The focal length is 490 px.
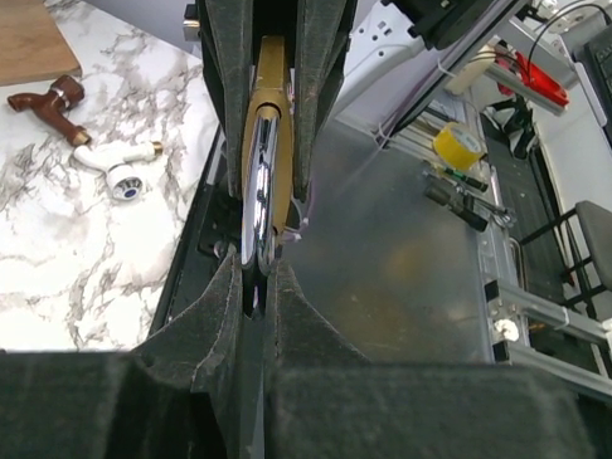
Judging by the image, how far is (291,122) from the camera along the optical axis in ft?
0.584

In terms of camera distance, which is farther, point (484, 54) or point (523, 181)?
point (523, 181)

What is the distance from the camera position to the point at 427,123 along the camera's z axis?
103.2 cm

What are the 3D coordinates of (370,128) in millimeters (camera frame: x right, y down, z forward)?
(120, -188, 920)

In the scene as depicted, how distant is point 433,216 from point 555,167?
231.2cm

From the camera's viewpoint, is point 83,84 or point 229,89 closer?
point 229,89

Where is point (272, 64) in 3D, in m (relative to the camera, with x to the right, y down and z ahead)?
(-0.012, -0.059, 0.174)

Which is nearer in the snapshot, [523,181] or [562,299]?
[562,299]

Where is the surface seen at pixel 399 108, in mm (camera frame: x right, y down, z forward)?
(166, -215, 877)

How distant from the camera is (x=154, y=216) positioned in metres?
0.616

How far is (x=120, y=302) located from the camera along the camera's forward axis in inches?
21.33

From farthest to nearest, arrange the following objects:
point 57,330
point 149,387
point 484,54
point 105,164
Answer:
point 484,54 → point 105,164 → point 57,330 → point 149,387

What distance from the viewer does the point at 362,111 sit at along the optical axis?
0.901 metres

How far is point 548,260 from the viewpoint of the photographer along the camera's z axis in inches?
97.27

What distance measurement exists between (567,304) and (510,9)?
184.3 centimetres

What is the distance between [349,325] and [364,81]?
1.072 ft

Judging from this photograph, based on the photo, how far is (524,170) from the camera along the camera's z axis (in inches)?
112.15

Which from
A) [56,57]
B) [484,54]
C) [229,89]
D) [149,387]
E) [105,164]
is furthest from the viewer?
[484,54]

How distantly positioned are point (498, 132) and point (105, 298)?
2.827m

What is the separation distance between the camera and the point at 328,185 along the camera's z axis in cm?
80.0

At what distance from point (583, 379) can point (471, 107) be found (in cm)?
63.2

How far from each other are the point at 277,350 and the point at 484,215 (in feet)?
3.063

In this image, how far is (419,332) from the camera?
2.431 feet
